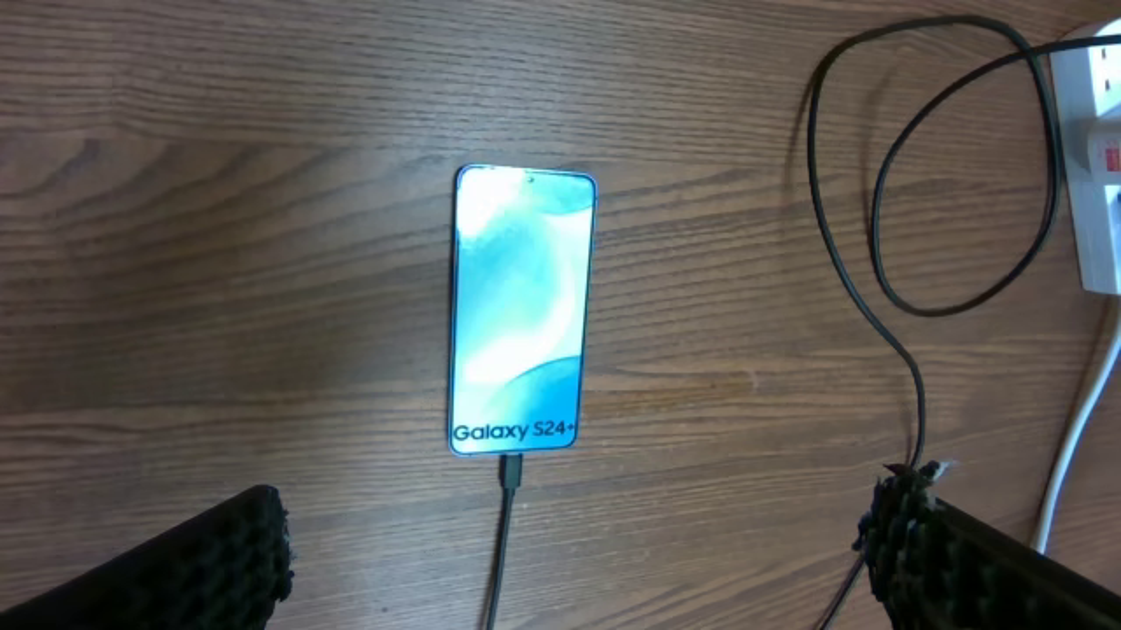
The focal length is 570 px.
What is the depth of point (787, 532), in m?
0.42
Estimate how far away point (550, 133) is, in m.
0.30
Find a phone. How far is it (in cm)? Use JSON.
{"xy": [522, 207], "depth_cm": 29.9}
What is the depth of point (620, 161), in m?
0.32
